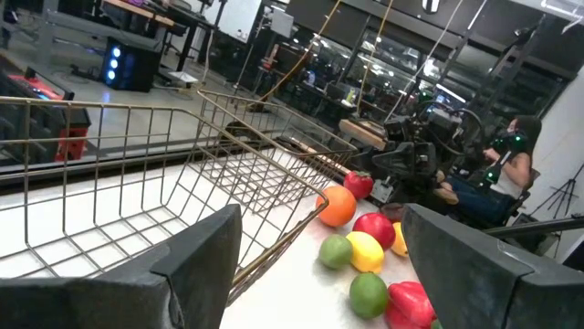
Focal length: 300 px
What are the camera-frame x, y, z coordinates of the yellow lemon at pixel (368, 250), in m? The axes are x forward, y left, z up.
(0.433, -0.108, -0.122)
